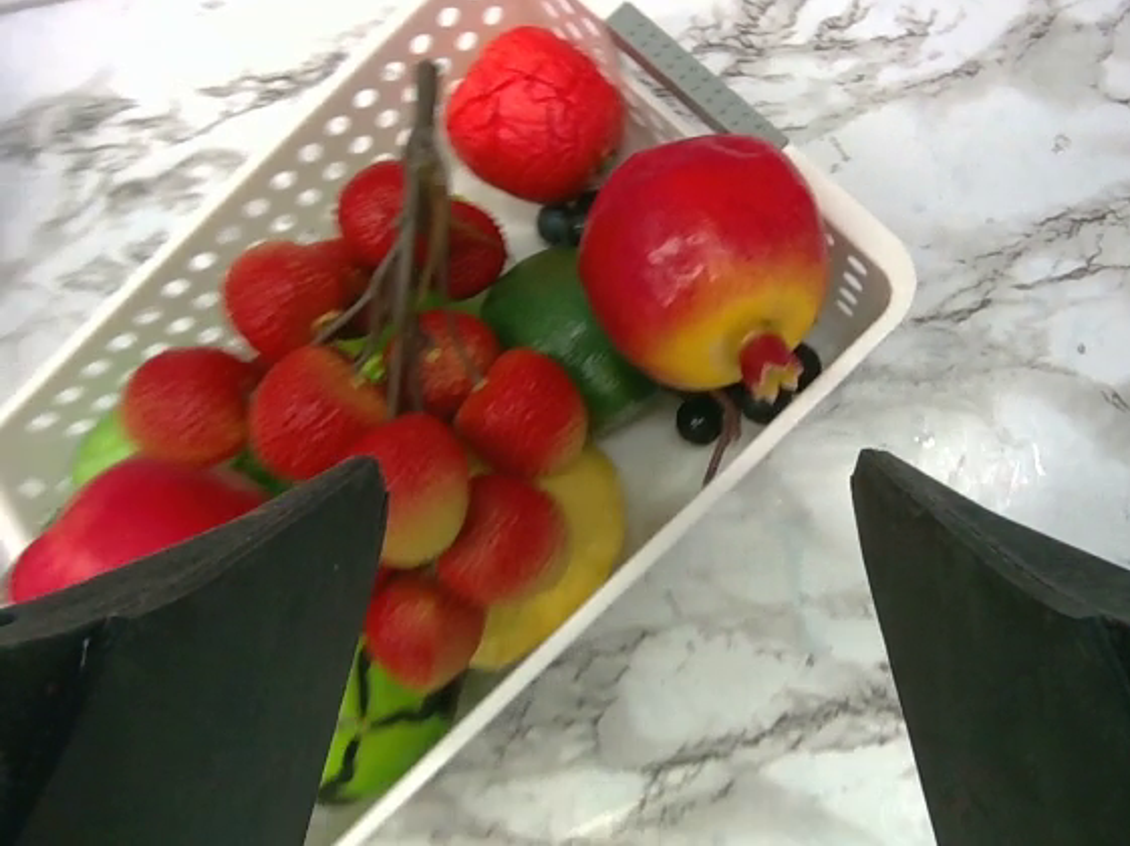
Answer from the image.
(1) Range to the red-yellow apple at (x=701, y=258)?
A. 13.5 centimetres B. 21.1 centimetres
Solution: B
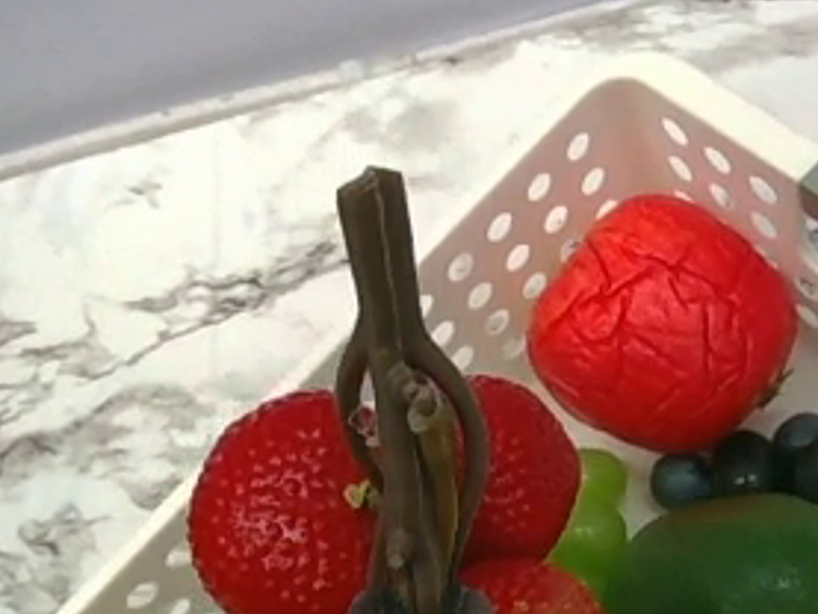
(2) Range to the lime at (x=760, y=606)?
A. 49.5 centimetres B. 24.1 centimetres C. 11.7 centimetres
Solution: B
